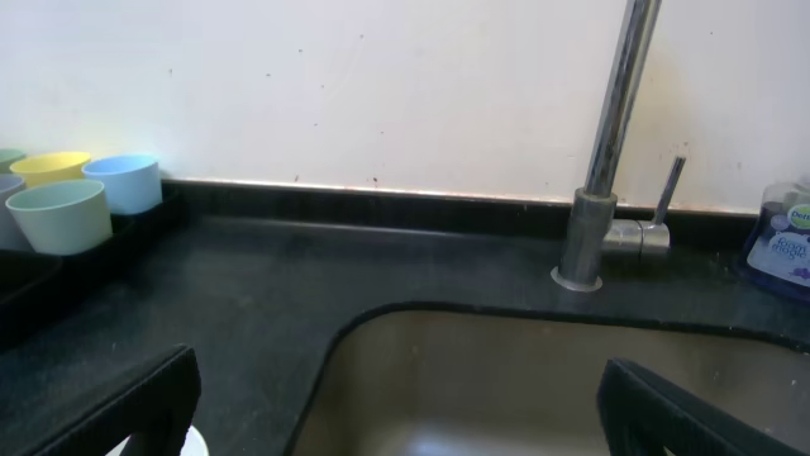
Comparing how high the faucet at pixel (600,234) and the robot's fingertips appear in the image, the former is higher.
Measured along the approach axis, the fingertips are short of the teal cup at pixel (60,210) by 9.8 inches.
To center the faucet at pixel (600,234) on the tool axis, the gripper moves 7.1 inches right and 4.4 inches down.
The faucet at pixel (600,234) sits 13.5 inches from the gripper's fingertips.
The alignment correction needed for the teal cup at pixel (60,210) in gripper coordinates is 12.1 inches left and 3.2 inches down.
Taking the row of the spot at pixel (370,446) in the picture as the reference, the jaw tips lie above it.
